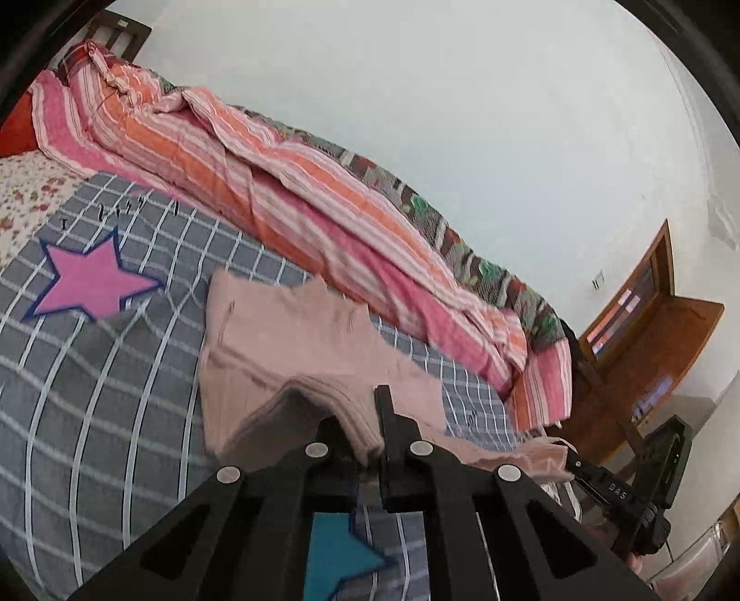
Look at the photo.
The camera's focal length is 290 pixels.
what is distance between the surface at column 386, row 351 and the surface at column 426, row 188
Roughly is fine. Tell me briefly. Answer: About 50 cm apart.
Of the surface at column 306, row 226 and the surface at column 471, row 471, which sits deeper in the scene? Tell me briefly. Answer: The farther one is the surface at column 306, row 226.
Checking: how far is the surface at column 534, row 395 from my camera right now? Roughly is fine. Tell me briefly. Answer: The camera is 65 cm from the surface at column 534, row 395.
